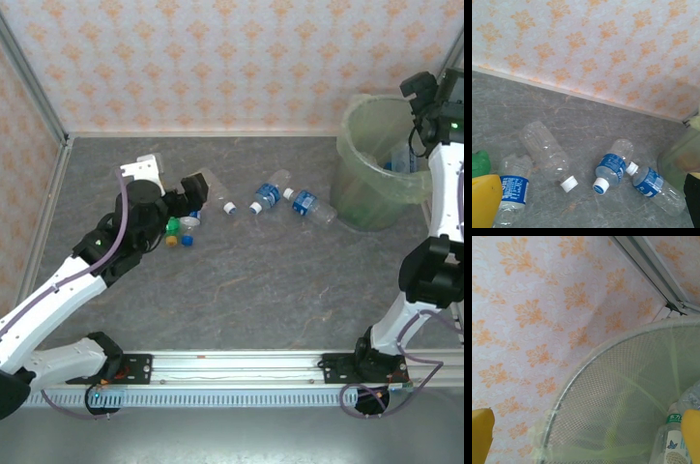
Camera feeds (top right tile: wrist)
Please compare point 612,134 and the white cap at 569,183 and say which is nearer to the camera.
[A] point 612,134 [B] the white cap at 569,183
[B] the white cap at 569,183
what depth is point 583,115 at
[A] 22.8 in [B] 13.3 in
[A] 22.8 in
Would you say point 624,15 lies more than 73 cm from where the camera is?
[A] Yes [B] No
[B] No
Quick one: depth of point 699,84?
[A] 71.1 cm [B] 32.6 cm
[A] 71.1 cm
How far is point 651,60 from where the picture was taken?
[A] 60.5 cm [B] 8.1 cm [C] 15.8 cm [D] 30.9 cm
[A] 60.5 cm
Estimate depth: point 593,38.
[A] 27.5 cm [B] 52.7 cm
[B] 52.7 cm
